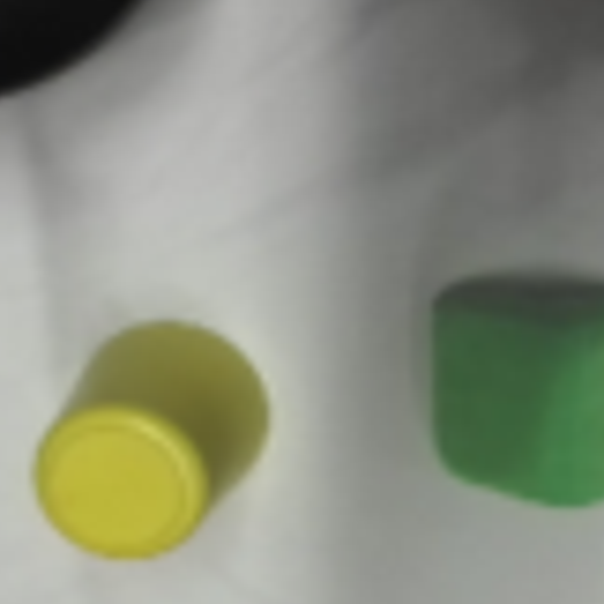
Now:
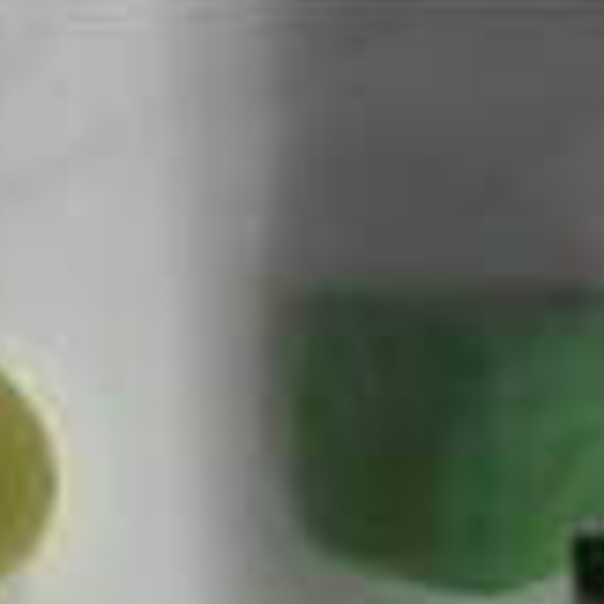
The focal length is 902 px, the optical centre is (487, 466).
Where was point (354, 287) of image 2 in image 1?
[478, 286]
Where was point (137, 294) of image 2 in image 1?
[328, 291]
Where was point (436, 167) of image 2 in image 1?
[539, 201]
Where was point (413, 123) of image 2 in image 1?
[525, 169]
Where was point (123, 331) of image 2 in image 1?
[317, 317]
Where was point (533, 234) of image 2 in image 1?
out of view
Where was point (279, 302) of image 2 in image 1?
[425, 296]
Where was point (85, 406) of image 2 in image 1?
[289, 368]
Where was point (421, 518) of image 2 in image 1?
[525, 453]
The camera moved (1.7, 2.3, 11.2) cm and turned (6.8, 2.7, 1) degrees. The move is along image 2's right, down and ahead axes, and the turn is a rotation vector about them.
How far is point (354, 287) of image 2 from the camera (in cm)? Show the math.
Match in image 1: (478, 286)
Lens distortion: small
With the camera's turn undone = (478, 286) rotated by (-6.8, -2.7, -1) degrees = (434, 396)
Disparity in y = 396 - 287 = 109 px
Pixels from centre = 396 - 466 = -70 px
Depth = (focal length * move down - pixels from centre * move ahead) / disparity = (902 * 2.3 - (-70) * 11.2) / 109 = (2074.6 - (-784)) / 109 = 2858.6 / 109 = 26.2 cm
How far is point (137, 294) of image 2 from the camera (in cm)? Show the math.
Match in image 1: (328, 291)
Lens distortion: small
With the camera's turn undone = (328, 291) rotated by (-6.8, -2.7, -1) degrees = (284, 402)
Disparity in x = 284 - 137 = 147 px
Pixels from centre = 284 - 487 = -203 px
Depth = (focal length * move right - pixels from centre * move ahead) / disparity = (902 * 1.7 - (-203) * 11.2) / 147 = (1533.4 - (-2273.6)) / 147 = 3807 / 147 = 25.9 cm
